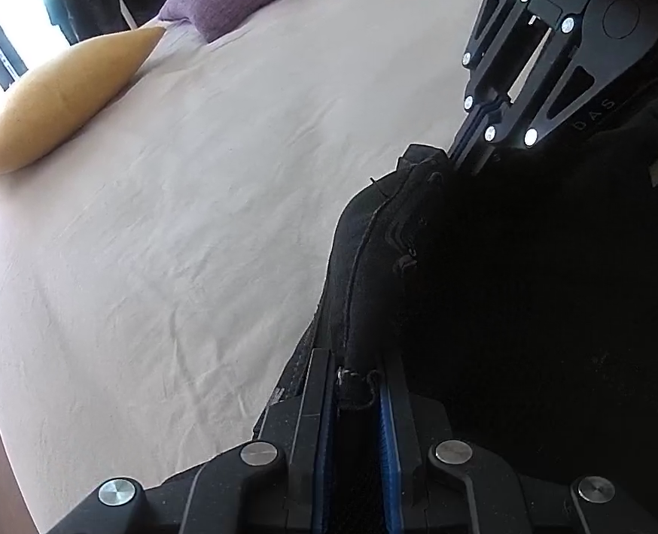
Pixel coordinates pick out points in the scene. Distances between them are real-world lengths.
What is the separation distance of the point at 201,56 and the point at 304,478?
919mm

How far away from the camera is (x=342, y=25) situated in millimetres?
687

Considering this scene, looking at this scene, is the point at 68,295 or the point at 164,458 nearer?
the point at 164,458

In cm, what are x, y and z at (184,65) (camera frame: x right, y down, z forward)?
(-29.2, -39.5, 84.0)

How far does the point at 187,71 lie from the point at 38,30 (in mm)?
2304

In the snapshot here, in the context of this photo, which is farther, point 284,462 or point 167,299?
point 167,299

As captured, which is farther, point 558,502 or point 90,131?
point 90,131

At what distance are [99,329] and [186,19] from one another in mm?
1006

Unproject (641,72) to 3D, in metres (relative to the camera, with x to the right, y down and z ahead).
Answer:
(0.121, -0.075, 0.141)

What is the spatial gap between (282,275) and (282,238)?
0.042 meters

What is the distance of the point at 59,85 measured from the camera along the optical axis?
30.19 inches

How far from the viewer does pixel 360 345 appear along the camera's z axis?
0.121m

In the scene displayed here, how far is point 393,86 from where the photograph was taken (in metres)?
0.512

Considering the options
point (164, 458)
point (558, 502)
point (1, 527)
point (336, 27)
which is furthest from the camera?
point (1, 527)

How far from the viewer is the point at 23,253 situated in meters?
0.604

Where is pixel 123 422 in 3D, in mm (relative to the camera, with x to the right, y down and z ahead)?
(-170, 129, 346)

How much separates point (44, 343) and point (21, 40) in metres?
2.618

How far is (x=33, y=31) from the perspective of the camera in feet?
7.096

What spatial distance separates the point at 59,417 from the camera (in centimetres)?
37.1

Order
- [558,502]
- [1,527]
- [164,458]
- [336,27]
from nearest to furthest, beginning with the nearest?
[558,502] < [164,458] < [336,27] < [1,527]

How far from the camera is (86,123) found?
85.4 cm

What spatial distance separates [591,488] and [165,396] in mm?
339

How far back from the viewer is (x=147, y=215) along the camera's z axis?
523 millimetres
